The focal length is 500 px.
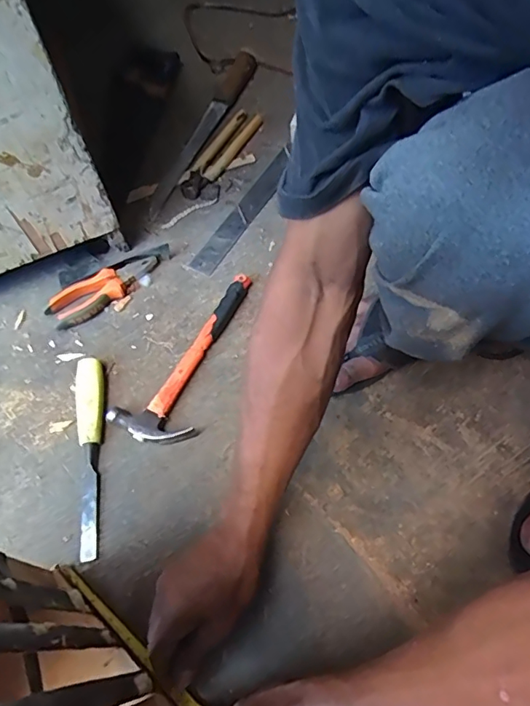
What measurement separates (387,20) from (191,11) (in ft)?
3.494

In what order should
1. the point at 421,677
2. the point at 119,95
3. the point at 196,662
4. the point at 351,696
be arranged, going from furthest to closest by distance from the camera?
the point at 119,95
the point at 196,662
the point at 351,696
the point at 421,677

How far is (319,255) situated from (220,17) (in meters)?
0.957

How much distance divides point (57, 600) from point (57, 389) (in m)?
0.293

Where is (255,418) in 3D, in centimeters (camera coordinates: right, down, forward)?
(-0.9, 5.7, 43.4)

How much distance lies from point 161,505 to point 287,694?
23.2 centimetres

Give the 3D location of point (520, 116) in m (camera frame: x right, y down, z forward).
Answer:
(0.107, -0.099, 0.209)

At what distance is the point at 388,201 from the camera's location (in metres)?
0.255

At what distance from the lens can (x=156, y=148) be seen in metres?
0.844

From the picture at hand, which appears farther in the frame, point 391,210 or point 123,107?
point 123,107

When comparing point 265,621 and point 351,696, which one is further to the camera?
point 265,621

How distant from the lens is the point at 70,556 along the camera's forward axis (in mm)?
520

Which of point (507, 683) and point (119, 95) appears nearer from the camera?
point (507, 683)

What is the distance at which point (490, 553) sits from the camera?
51.5cm

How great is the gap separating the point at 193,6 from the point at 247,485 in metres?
1.116

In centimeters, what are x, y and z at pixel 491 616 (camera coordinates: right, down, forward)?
(12.8, 14.9, 28.2)

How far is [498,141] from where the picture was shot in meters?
0.212

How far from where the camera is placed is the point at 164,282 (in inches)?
27.76

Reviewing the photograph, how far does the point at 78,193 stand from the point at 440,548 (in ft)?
1.893

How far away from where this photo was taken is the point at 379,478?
555mm

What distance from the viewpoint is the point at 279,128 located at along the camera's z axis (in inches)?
33.90

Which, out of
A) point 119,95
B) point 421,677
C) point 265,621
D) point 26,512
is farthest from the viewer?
point 119,95

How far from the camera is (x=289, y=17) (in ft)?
3.524
